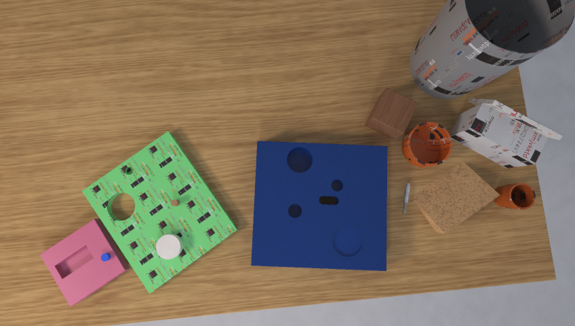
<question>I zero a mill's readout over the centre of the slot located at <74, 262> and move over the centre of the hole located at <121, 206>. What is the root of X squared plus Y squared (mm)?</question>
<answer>113</answer>
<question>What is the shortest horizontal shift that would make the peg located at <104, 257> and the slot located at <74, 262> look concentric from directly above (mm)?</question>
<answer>53</answer>
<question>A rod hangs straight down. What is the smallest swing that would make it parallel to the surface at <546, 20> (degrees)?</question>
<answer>0</answer>
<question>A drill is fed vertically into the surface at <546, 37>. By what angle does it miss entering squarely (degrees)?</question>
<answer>90</answer>
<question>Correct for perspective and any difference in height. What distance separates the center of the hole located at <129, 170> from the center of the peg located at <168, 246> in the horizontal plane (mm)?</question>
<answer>144</answer>
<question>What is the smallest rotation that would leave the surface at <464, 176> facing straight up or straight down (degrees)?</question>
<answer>26</answer>
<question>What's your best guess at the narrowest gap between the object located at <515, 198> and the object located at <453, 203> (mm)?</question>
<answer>6</answer>
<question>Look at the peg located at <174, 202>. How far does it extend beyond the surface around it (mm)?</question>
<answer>14</answer>
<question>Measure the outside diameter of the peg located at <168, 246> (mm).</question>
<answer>39</answer>
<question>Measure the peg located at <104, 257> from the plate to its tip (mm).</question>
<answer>7</answer>
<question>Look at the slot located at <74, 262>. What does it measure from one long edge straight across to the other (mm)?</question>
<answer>25</answer>
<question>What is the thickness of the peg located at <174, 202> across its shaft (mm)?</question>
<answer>11</answer>
